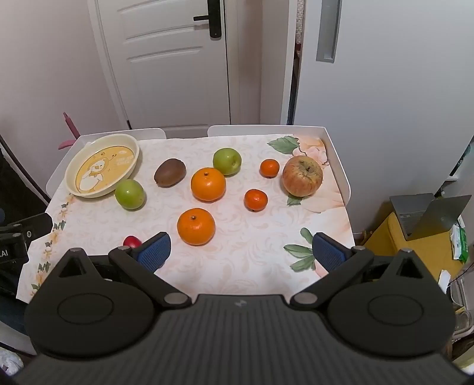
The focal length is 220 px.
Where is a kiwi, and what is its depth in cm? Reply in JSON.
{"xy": [170, 173], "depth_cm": 39.9}
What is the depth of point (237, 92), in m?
1.292
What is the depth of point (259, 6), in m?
0.880
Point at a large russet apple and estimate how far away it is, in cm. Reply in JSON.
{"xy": [302, 175], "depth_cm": 34.8}
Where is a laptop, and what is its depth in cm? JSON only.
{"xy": [423, 215], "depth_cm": 52.8}
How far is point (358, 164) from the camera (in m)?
0.669
